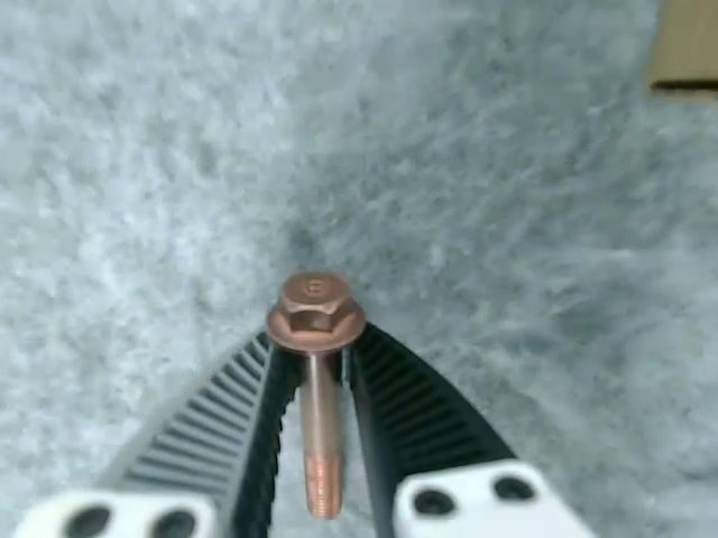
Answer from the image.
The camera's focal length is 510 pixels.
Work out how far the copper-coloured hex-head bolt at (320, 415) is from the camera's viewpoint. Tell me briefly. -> Looks like 12.1 cm.
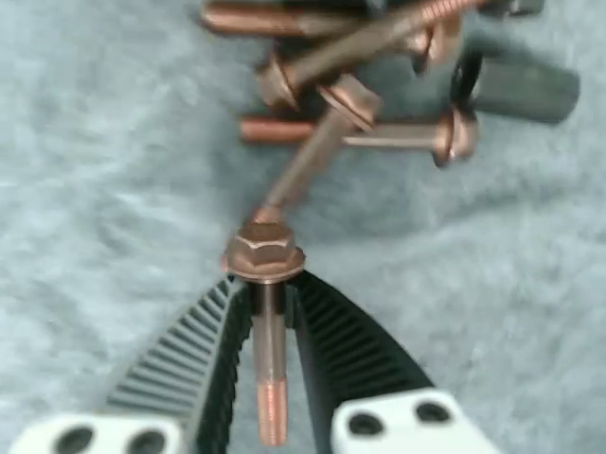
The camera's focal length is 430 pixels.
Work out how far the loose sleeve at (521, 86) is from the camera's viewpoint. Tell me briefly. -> Looks like 12.8 cm.
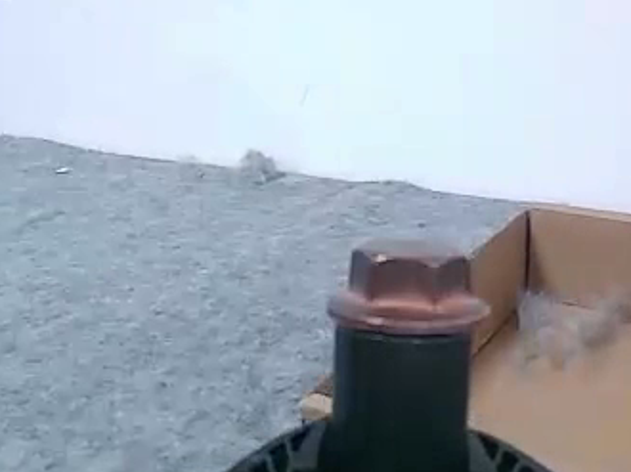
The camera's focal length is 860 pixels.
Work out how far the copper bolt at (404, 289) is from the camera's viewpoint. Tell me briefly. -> Looks like 10.4 cm.
